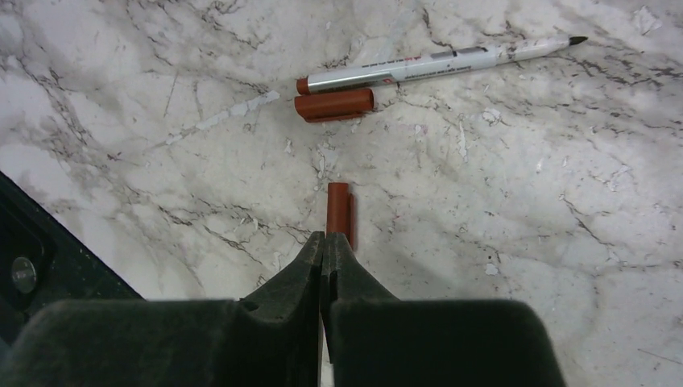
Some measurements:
What distance separates the point at (x=509, y=18) from the camera, in mm?
Answer: 160 millimetres.
Which is at less depth: the point at (x=445, y=77) or the point at (x=82, y=217)?
Answer: The point at (x=445, y=77).
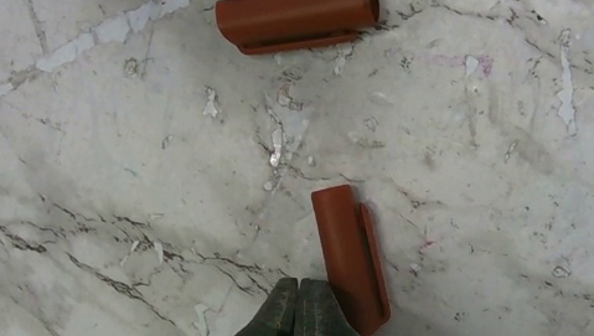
What distance separates the point at (x=293, y=106) from the camera, in mm?
Answer: 151 millimetres.
Which is at less depth: the point at (x=551, y=316) or the point at (x=66, y=11)?
Answer: The point at (x=551, y=316).
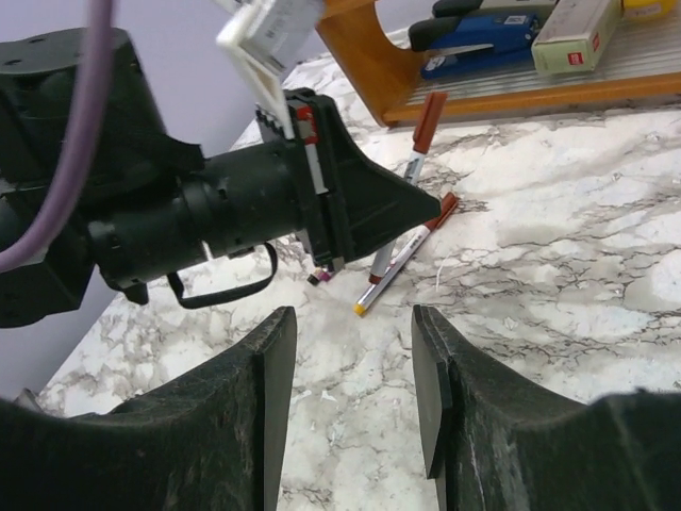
What distance separates the point at (x=479, y=184) from the camera, in mm?
Answer: 421 millimetres.
Which is at less depth: the point at (x=626, y=86) or the point at (x=113, y=260)?
Answer: The point at (x=113, y=260).
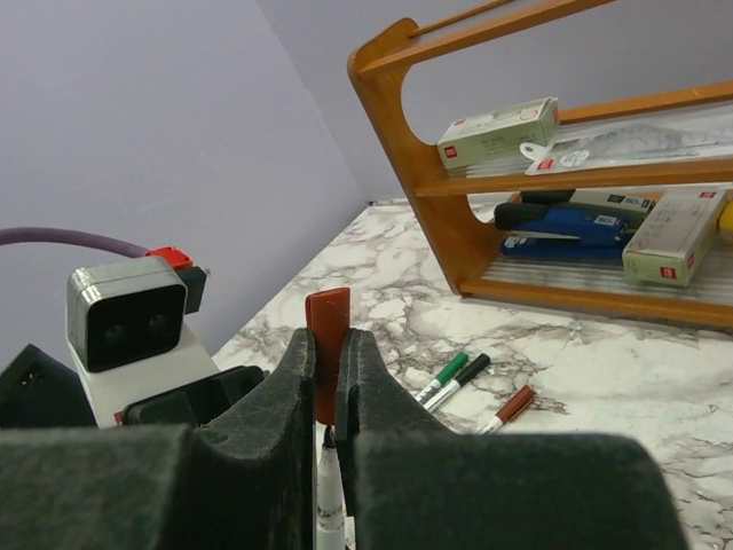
What distance separates the point at (x=230, y=243) from the camera, in mm?
Answer: 837 millimetres.
Which is at less depth: the point at (x=462, y=292) or the point at (x=276, y=146)?
Answer: The point at (x=462, y=292).
